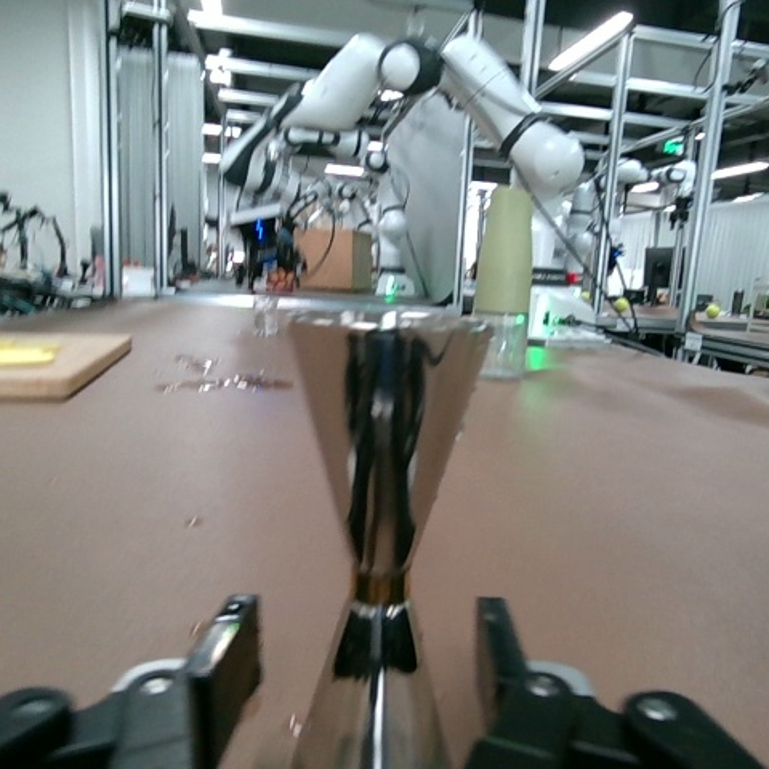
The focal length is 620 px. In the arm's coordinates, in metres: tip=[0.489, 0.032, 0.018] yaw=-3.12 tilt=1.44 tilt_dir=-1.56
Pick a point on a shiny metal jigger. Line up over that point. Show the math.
Shiny metal jigger: at (377, 465)
Spot straight below the gripper: (363, 728)
Gap right in the picture ≈ 0.002 m
Gap up in the picture ≈ -0.029 m (measured parallel to the ground, though from here the point appears above the landing spot)
Picture right, in the arm's axes = (cos(yaw), sin(yaw)) = (cos(-3.12), sin(-3.12)) = (-1.000, -0.022)
Picture up, in the arm's axes = (-sin(yaw), cos(yaw)) = (0.022, -1.000)
Move = gap right · picture right + gap up · picture up = 0.002 · (-1.000, -0.022) + (-0.029) · (0.022, -1.000) = (-0.003, 0.029) m
Goal = tip + move = (0.489, 0.032) + (-0.003, 0.029) = (0.486, 0.061) m
Length of the move = √((-0.003)² + 0.029²) = 0.029 m
Already lined up (within 0.02 m)? 0.029 ≥ 0.02, so no
